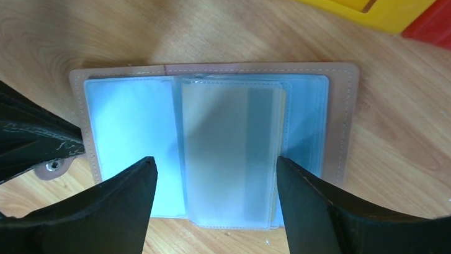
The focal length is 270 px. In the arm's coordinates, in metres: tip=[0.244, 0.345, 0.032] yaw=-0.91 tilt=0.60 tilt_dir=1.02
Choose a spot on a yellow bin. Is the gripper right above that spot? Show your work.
Yellow bin: pixel (382, 5)
Going straight down, the gripper lands at: (206, 162)
Error right in the image ≈ 0.070 m
Error up in the image ≈ 0.076 m
Image right, in the arm's axes = (cos(yaw), sin(yaw)) = (cos(-0.91), sin(-0.91)) = (0.614, -0.790)
Image up, in the arm's axes = (-sin(yaw), cos(yaw)) = (0.790, 0.614)
Move = error right × image right + error up × image up = 0.070 × (0.614, -0.790) + 0.076 × (0.790, 0.614) = (0.103, -0.009) m
Goal = tip + move = (0.244, 0.345) + (0.103, -0.009) = (0.347, 0.336) m
Length of the move = √(0.103² + (-0.009)²) = 0.103 m
Lined up (within 0.02 m)? 0.103 ≥ 0.02, so no
